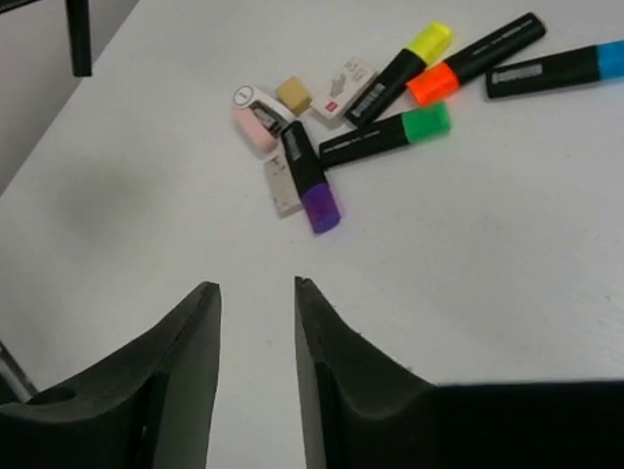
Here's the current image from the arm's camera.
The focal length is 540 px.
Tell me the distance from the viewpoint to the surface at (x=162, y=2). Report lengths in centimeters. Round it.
Roughly 64 cm.
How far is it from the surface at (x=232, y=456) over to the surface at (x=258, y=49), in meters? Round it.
Approximately 0.37 m.
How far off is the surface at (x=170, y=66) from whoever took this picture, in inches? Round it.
It's about 23 in away.
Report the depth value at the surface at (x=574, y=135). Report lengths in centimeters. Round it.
Depth: 37 cm.
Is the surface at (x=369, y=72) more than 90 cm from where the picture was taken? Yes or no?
no
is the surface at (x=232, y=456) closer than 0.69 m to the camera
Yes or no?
yes
